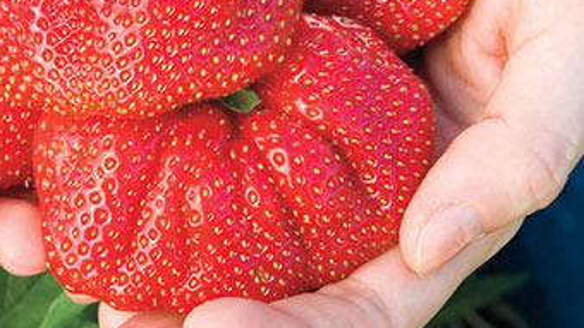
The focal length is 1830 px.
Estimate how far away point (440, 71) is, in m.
0.44
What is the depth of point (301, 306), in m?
0.37
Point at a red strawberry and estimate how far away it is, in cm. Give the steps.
Location: (241, 181)
Edge pixels: (45, 242), (430, 119)
Apparent size = sqrt((430 - 45)^2 + (242 - 119)^2) = 404 px
Real size: about 8.4 cm
Depth = focal length * real size / apparent size = 1830 * 8.4 / 404 = 38.0 cm
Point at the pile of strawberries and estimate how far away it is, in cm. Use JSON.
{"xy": [194, 36], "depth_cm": 37.0}
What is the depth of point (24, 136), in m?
0.40
